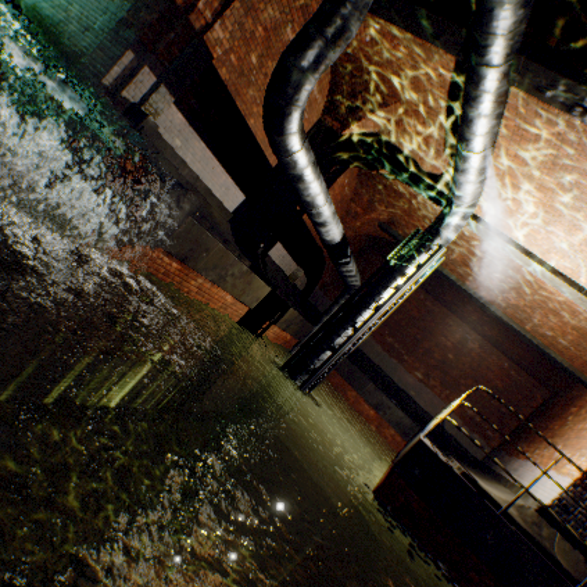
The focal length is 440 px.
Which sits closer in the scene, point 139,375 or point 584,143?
point 584,143

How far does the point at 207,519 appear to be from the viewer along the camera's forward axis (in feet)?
34.1

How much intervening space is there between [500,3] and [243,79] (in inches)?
203

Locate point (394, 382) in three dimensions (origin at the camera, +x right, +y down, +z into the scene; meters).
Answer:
(4.27, 3.84, 19.49)

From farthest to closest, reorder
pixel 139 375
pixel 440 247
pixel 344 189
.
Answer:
pixel 344 189 > pixel 440 247 > pixel 139 375

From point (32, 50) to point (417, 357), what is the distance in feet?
56.0

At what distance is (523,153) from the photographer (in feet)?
27.0

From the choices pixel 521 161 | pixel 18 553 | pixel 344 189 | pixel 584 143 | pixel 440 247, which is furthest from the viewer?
pixel 344 189

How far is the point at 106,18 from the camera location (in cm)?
836

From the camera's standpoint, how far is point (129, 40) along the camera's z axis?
7.01 metres

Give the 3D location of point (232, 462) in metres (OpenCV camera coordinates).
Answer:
(-1.46, 3.99, 10.24)

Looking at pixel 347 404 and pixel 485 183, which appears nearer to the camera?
pixel 485 183

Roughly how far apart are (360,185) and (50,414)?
39.2 feet

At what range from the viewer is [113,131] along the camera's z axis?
22.7ft

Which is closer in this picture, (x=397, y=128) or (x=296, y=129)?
(x=296, y=129)

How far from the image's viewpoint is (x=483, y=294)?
14761 millimetres

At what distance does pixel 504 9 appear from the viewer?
526 centimetres

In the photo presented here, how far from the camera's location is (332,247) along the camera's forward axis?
1126cm

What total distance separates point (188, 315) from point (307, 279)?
9.85 m

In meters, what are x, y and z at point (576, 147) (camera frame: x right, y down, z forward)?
(4.12, -2.13, 7.06)

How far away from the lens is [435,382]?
19193 millimetres

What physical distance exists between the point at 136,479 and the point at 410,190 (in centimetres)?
1037

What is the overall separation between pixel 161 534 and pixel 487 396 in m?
14.4
